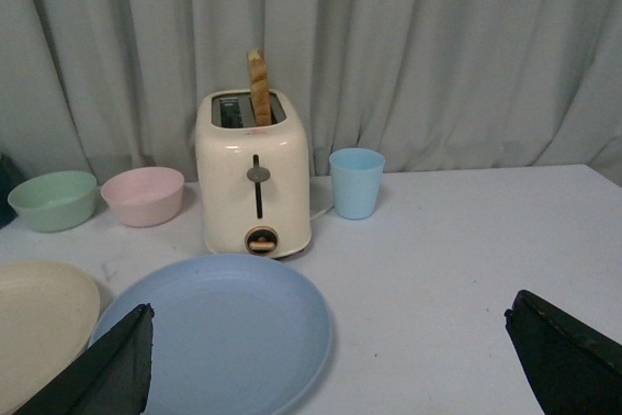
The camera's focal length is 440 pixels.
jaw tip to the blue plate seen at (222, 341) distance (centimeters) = 35
